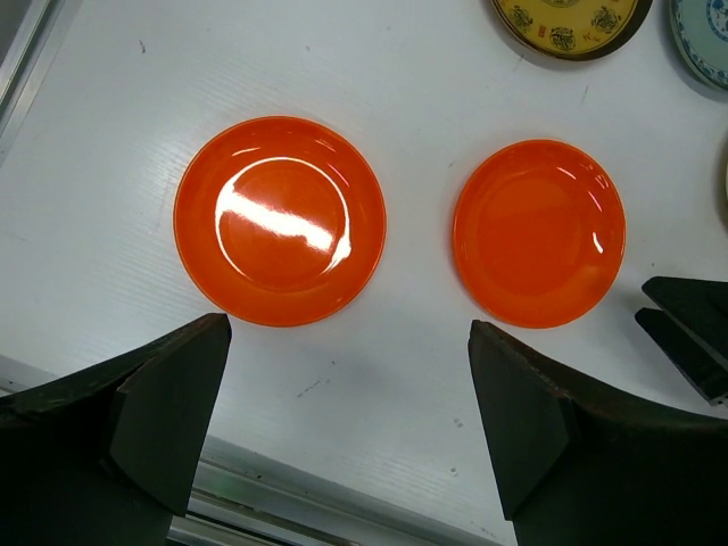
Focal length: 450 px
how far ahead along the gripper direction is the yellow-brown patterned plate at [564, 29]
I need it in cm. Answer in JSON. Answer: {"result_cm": 30.6}
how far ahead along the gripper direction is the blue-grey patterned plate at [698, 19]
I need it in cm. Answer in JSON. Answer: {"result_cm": 33.5}
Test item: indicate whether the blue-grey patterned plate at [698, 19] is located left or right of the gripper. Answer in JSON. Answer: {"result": "right"}
